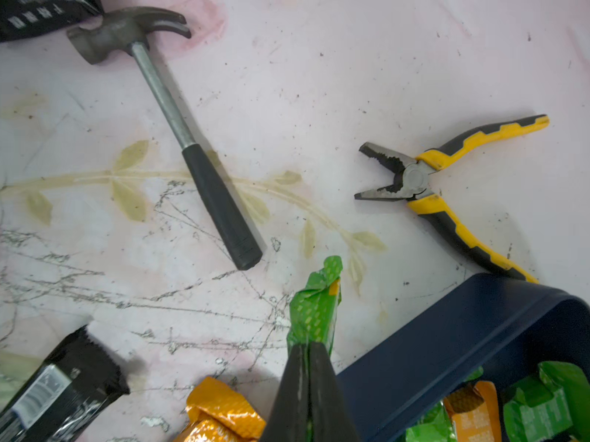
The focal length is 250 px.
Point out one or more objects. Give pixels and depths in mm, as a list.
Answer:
- green cookie (315,306): 115 mm
- box (453,336): 154 mm

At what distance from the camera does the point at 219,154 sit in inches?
6.75

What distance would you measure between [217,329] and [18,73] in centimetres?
19.1

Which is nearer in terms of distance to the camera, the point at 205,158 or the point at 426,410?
the point at 426,410

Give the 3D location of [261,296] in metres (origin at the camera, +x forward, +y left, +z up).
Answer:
(0.174, 0.023, -0.049)

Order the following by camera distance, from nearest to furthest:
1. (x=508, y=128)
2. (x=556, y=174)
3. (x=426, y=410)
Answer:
(x=426, y=410)
(x=508, y=128)
(x=556, y=174)

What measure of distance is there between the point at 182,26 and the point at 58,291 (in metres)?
0.172

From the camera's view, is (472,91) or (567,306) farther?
(472,91)

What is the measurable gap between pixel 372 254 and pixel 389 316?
0.046 metres

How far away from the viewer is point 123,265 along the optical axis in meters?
0.162

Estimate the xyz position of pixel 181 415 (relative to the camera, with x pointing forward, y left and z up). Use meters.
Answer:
(0.165, 0.073, -0.117)

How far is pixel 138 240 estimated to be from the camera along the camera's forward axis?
163 mm

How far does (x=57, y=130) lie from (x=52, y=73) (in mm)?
33

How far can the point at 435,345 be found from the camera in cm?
15.5

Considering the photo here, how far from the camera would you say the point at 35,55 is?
15.7cm

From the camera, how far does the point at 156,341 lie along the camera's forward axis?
6.44 inches

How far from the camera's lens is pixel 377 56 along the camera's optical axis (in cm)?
19.0

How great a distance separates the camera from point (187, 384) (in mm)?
166
